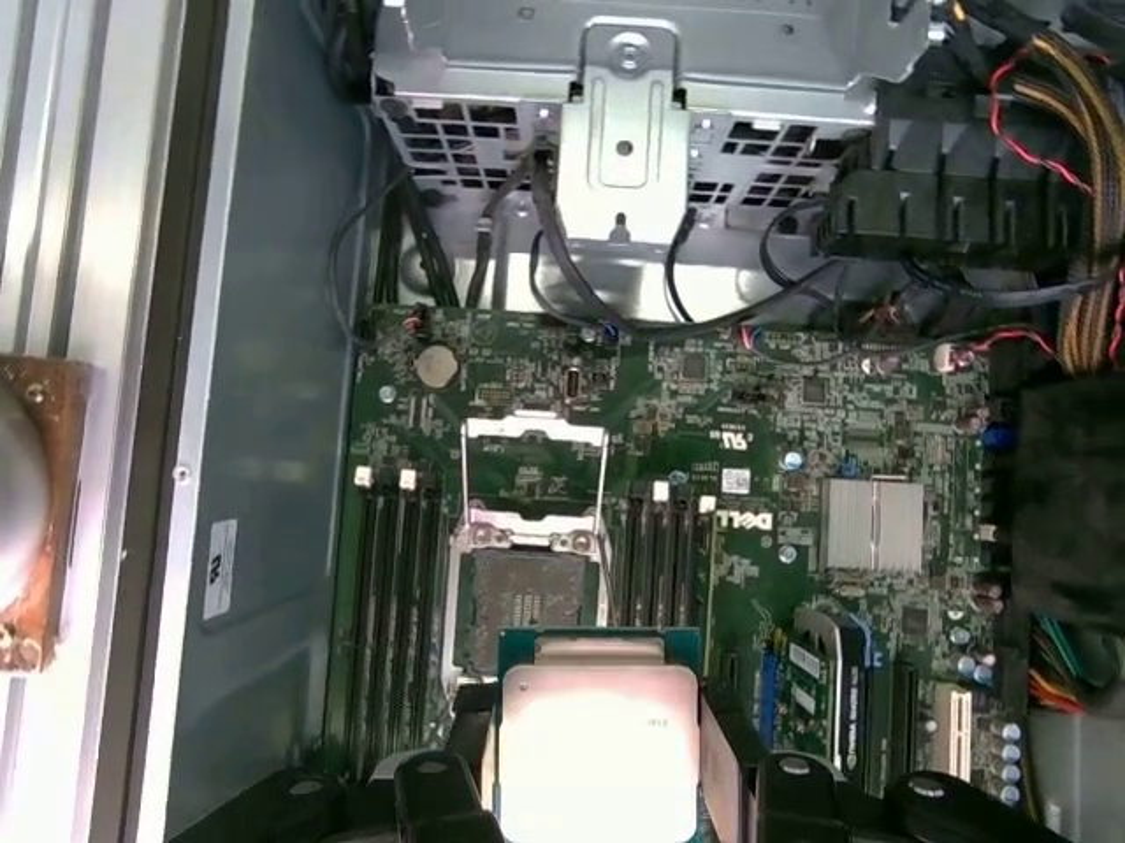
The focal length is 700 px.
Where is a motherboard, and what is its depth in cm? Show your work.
Pixel: (767, 490)
Endpoints: (339, 542), (977, 558)
Span in the image = √((977 − 339)² + (558 − 542)²) = 638 px
Actual span ≈ 30.1 cm
Depth = focal length × actual span / span in the image = 700 × 30.1 / 638 = 33.0 cm
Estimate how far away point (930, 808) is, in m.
0.099
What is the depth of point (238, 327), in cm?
22.0
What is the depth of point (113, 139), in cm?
36.9
